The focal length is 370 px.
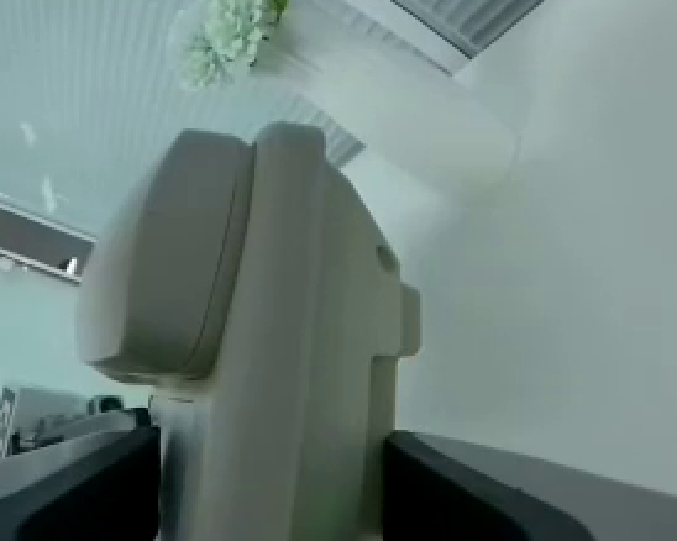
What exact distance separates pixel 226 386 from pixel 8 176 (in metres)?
1.015

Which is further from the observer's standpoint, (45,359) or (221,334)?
(45,359)

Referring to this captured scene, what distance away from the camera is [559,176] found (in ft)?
0.831

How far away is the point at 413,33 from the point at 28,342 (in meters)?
1.882

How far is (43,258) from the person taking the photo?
4.816 feet

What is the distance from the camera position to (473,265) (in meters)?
0.305

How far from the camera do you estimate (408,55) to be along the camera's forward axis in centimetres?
23.0

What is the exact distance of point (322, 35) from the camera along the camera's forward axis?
0.194 metres

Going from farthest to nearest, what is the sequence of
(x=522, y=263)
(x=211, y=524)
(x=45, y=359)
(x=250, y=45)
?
(x=45, y=359) > (x=522, y=263) > (x=250, y=45) > (x=211, y=524)

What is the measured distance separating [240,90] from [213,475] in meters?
0.510

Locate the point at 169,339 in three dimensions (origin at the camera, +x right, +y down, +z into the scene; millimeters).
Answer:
(-33, 14, 68)

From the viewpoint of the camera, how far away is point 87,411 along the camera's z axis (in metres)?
0.217

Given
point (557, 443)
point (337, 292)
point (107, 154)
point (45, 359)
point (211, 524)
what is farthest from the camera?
point (45, 359)

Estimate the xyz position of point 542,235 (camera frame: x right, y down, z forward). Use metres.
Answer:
(0.145, -0.023, 0.256)

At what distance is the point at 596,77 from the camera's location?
23.7 centimetres

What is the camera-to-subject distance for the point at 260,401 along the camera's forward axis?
69 mm

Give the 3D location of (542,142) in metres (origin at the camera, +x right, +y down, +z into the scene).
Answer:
(0.161, -0.096, 0.271)

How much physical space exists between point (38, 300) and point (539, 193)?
1939mm

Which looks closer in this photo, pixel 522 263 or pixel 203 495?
pixel 203 495

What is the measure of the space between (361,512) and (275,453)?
41mm

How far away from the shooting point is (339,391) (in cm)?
8.5

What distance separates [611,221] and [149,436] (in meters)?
0.266

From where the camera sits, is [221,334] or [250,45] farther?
[250,45]
